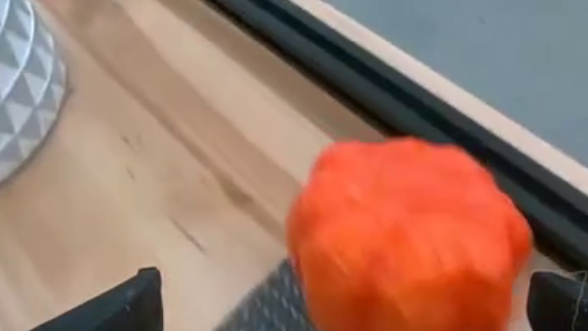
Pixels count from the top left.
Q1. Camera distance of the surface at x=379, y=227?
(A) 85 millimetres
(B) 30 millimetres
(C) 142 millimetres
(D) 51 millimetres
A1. (C) 142 millimetres

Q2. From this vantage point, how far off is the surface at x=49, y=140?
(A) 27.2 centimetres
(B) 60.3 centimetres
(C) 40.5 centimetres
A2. (A) 27.2 centimetres

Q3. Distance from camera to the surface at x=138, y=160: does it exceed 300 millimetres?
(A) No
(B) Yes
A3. (A) No

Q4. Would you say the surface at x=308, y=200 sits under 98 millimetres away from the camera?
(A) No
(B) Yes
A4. (A) No

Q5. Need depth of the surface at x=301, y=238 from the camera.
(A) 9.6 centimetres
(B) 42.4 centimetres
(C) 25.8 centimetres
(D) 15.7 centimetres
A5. (D) 15.7 centimetres

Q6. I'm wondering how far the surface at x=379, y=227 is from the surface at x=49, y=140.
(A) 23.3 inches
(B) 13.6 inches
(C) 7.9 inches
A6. (C) 7.9 inches

